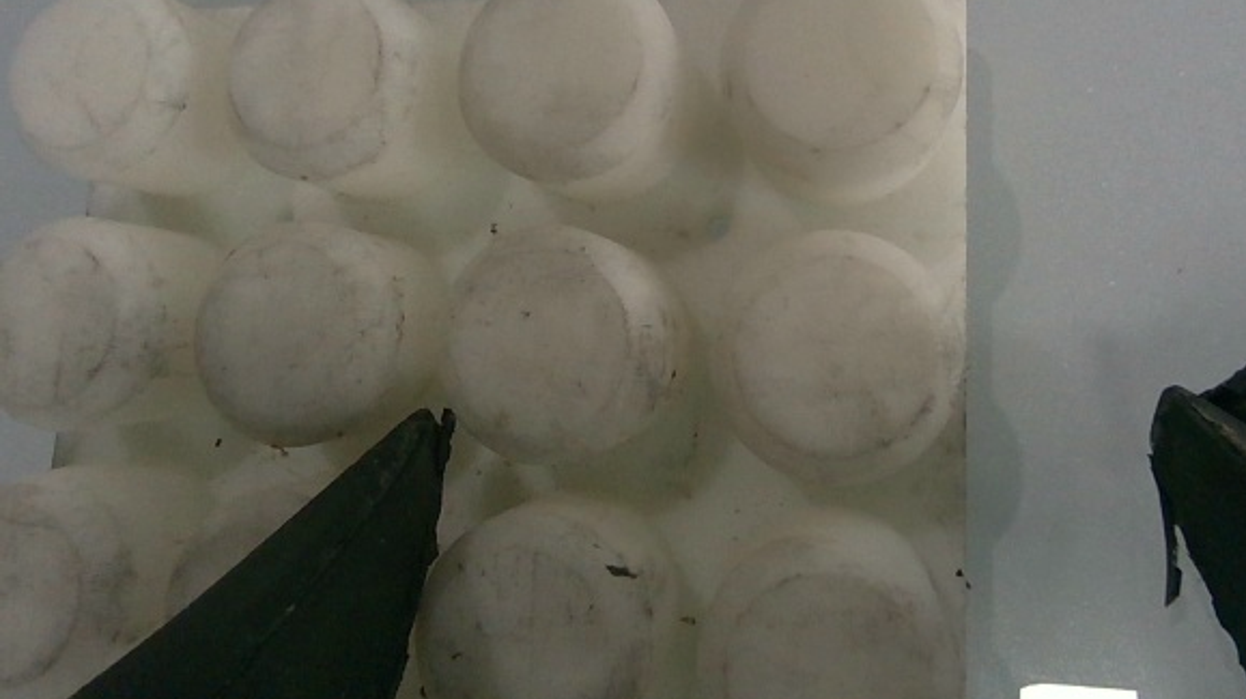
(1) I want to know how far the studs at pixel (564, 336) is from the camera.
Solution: 9.3 centimeters
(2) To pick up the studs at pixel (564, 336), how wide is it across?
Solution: 2.7 centimeters
